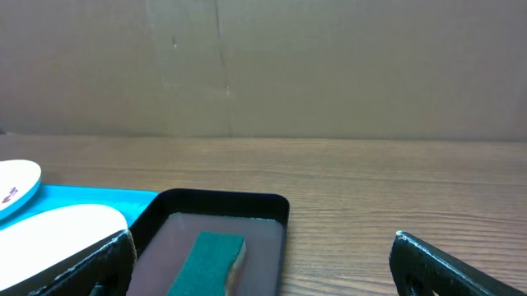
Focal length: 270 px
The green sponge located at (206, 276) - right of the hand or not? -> No
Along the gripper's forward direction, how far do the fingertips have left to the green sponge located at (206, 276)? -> 111 mm
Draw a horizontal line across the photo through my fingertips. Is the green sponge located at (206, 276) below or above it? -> Below
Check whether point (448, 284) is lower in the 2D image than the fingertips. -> Yes
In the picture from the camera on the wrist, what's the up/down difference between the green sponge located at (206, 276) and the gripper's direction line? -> Down: 151 mm
